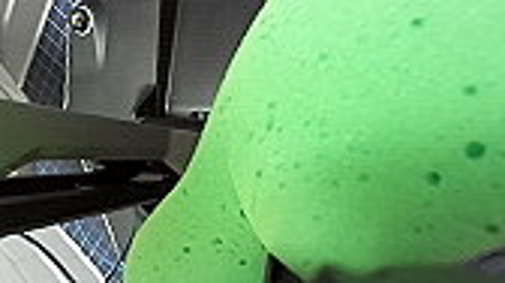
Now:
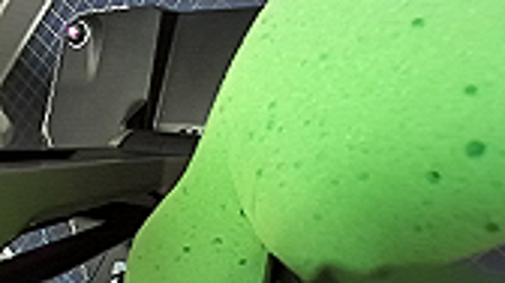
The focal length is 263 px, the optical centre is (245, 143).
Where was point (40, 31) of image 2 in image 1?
[53, 16]
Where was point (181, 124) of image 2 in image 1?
[193, 107]
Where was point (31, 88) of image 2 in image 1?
[54, 75]
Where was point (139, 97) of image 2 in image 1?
[148, 82]
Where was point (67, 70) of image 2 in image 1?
[78, 59]
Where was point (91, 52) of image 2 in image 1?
[97, 38]
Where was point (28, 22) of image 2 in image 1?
[41, 7]
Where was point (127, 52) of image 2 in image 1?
[132, 37]
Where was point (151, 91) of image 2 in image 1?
[159, 77]
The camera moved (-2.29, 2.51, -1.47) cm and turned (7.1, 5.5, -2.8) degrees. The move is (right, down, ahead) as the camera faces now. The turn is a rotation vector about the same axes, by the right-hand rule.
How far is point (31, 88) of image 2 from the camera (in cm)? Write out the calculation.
Same point in image 1: (54, 75)
Lens distortion: small
Corrected for the turn = (54, 75) rotated by (-7.1, -5.5, 2.8) degrees = (22, 95)
Shift in x = 22 − 31 = -9 px, too small to triangulate
Estimated depth ≈ 93.3 cm
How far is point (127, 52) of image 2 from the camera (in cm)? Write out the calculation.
Same point in image 1: (132, 37)
Lens distortion: small
Corrected for the turn = (132, 37) rotated by (-7.1, -5.5, 2.8) degrees = (111, 63)
Shift in x = 111 − 127 = -16 px
Pixels from centre = 111 − 245 = -134 px
Depth = (focal length × move right − pixels from centre × move ahead) ÷ shift = (263 × (-2.29) − (-134) × (-1.47)) ÷ (-16) = (-602.27 − 196.98) ÷ (-16) = -799.25 ÷ (-16) = 50.0 cm
